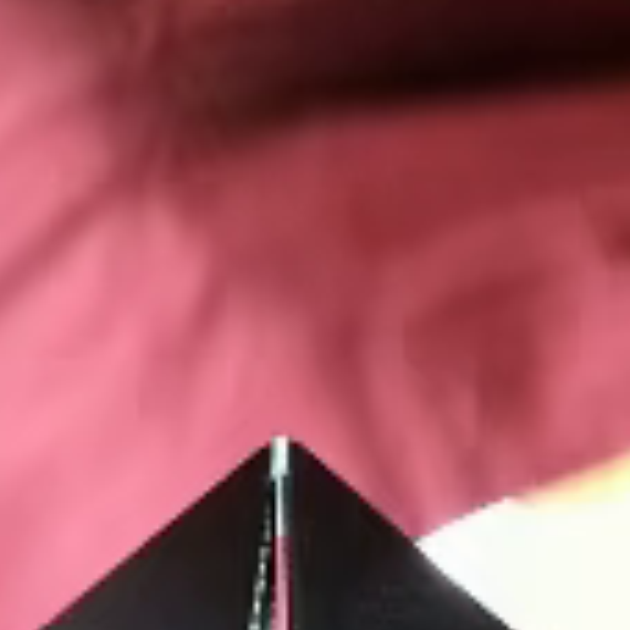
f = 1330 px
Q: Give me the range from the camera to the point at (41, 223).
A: 26.5 centimetres.
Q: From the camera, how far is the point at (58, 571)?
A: 28.2 centimetres.
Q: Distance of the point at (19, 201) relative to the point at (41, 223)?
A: 0.7 centimetres.
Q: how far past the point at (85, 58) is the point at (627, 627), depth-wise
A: 13.4 centimetres.
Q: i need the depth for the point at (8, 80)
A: 25.5 centimetres.
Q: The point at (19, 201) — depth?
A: 26.1 centimetres.
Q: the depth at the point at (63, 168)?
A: 26.5 centimetres.
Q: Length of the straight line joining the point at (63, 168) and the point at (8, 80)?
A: 2.1 centimetres.
